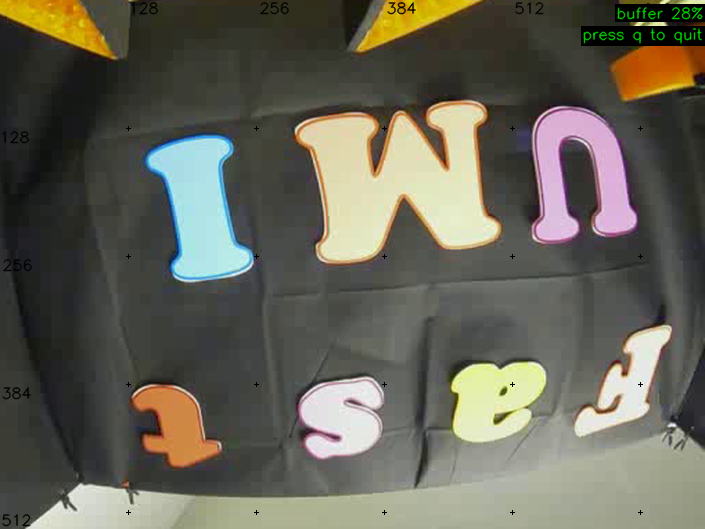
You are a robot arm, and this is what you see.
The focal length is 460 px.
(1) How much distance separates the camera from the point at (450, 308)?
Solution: about 84.2 centimetres
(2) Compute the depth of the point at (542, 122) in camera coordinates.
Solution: about 76.9 centimetres
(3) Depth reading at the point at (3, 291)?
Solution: about 68.6 centimetres
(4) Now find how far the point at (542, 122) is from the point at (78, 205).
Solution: about 88.1 centimetres
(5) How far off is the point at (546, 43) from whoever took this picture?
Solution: about 73.6 centimetres
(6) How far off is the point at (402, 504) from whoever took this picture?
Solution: about 198.9 centimetres
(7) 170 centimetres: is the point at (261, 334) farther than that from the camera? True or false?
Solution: false
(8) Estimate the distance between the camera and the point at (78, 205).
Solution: about 70.8 centimetres
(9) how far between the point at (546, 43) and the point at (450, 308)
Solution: about 60.9 centimetres
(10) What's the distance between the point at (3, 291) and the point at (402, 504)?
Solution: about 206.9 centimetres
